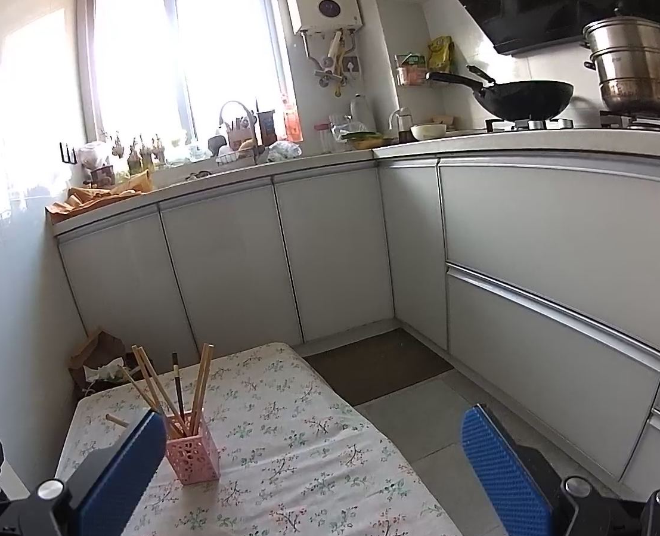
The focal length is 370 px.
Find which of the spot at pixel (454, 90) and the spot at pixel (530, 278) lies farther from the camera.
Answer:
the spot at pixel (454, 90)
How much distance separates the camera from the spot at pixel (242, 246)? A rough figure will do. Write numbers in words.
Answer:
four feet
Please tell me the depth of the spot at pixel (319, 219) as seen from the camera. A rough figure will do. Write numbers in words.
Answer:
four feet
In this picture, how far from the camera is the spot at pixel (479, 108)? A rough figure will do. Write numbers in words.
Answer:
five feet
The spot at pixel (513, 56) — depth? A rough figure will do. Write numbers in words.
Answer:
four feet
